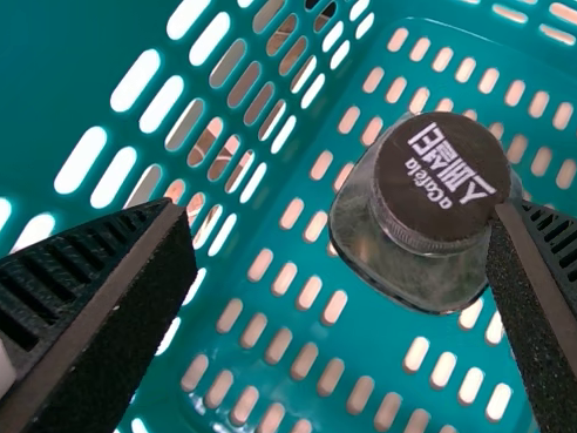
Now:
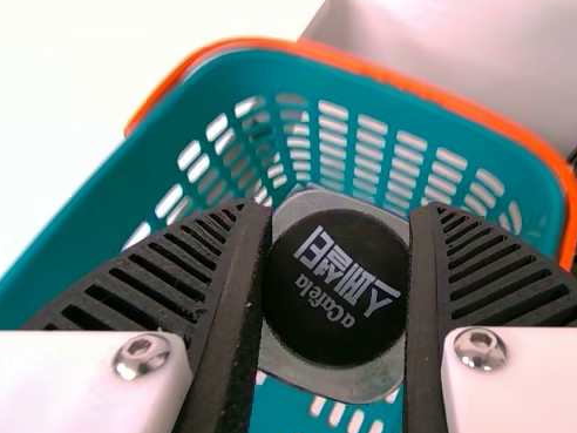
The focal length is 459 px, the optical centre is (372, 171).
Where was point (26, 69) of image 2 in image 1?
out of view
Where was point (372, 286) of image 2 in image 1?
moved
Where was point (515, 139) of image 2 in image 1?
out of view
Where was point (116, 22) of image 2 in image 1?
out of view
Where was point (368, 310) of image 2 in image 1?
moved
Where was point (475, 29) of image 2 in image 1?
out of view
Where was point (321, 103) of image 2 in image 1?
out of view
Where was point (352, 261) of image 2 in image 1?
moved
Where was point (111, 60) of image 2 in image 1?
out of view
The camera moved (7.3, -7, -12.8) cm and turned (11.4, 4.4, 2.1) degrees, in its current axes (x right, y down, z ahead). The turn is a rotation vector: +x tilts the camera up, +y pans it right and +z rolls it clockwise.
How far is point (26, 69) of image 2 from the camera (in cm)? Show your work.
In image 1: out of view, so can't triangulate
Depth by eye ≈ 51.7 cm
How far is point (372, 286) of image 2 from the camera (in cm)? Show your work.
In image 1: it moved, so can't triangulate
Depth by eye ≈ 11.0 cm
